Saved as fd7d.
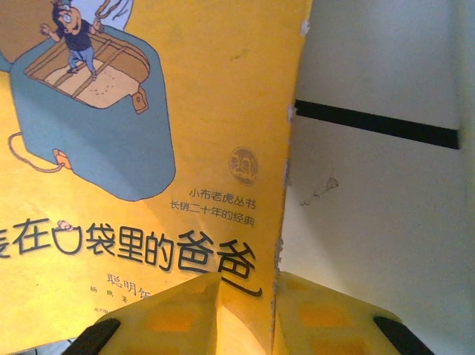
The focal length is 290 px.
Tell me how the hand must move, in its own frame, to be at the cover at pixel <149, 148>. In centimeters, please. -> 2.9 centimeters left, 4.2 centimeters up and 1.5 centimeters forward in the hand's frame.
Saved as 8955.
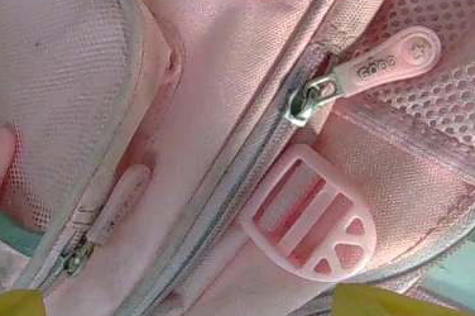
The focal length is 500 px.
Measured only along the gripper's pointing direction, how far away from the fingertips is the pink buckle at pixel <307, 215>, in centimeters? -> 5.0 centimeters or so.
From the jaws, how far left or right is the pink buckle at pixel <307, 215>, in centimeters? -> That's 3.6 centimeters right.
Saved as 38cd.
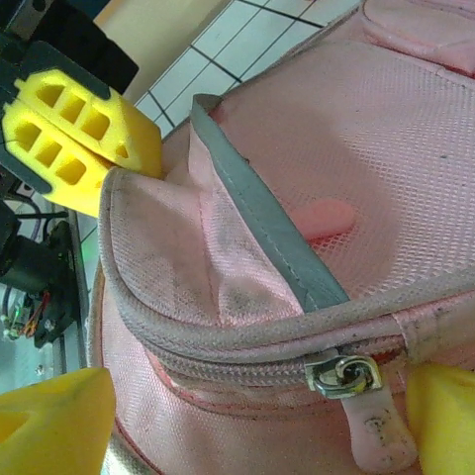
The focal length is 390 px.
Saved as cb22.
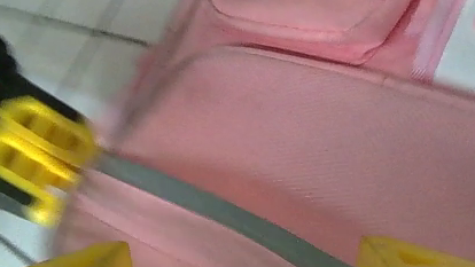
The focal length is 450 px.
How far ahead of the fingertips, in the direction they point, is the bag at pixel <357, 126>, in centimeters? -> 9.4 centimeters along the approach axis.
